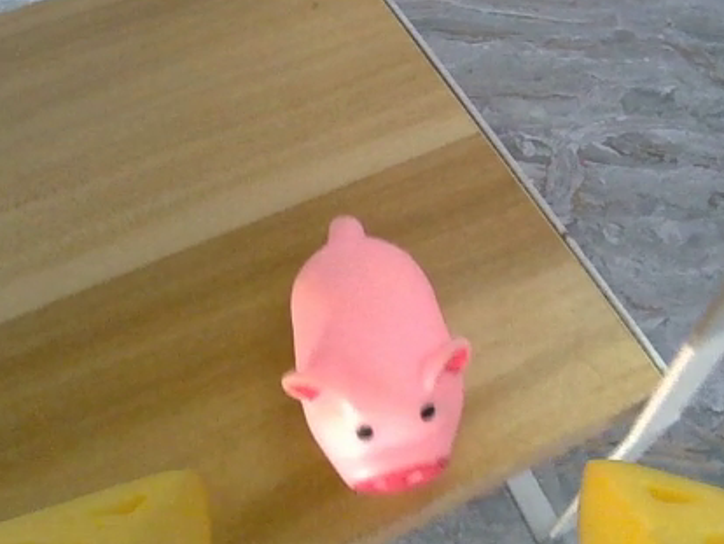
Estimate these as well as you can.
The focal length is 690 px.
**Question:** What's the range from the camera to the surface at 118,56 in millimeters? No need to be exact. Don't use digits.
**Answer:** Two hundred six millimetres.

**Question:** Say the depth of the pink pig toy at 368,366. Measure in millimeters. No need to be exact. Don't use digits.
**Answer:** One hundred nineteen millimetres.

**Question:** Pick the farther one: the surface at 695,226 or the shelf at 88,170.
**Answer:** The surface at 695,226.

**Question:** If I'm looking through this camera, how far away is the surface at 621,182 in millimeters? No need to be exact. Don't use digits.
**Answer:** Three hundred sixty millimetres.

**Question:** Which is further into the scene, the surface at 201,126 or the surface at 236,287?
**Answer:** The surface at 201,126.

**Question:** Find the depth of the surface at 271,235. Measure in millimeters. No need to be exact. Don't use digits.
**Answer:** One hundred sixty-six millimetres.

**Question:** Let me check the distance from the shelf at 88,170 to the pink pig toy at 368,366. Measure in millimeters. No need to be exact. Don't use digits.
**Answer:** One hundred six millimetres.

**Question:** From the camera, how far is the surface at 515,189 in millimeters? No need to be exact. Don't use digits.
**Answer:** One hundred sixty-five millimetres.

